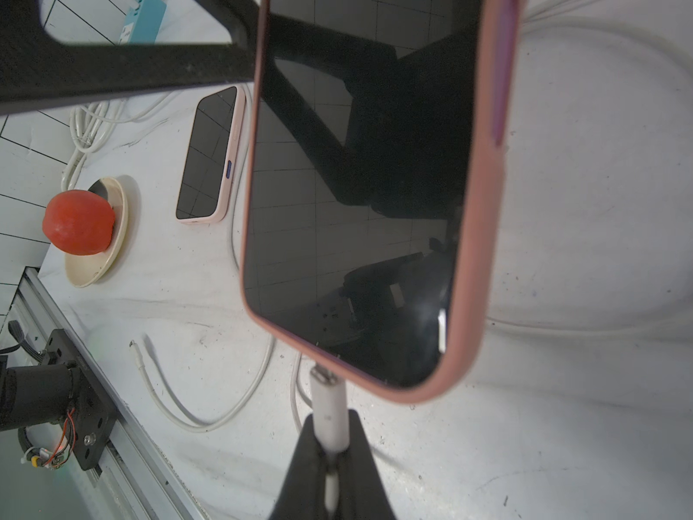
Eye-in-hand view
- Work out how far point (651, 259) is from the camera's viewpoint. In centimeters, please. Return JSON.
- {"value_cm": 16.0}
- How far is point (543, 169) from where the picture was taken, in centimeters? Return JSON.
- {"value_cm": 18.9}
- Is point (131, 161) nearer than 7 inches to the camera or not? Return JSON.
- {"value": false}
